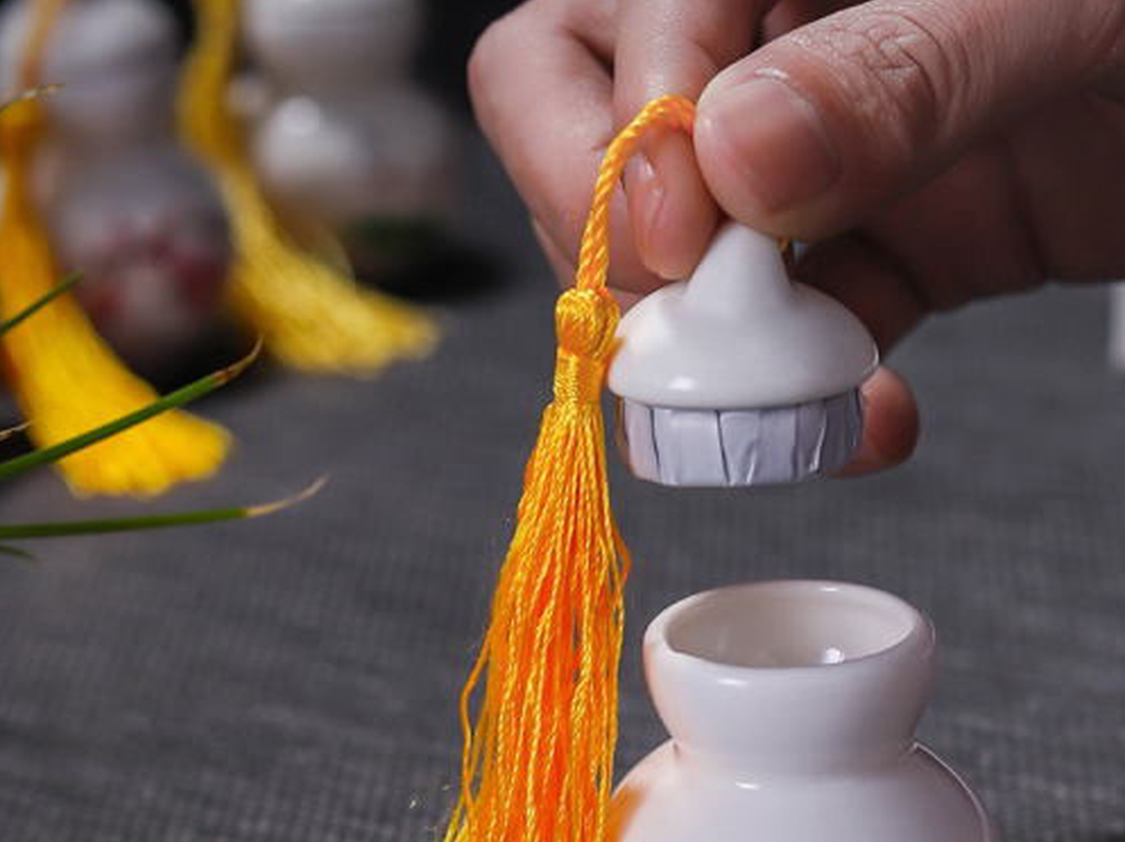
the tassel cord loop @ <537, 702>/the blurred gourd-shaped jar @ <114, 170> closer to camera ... tassel cord loop
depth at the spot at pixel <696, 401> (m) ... 0.369
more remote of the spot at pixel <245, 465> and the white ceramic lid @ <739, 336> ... spot at pixel <245, 465>
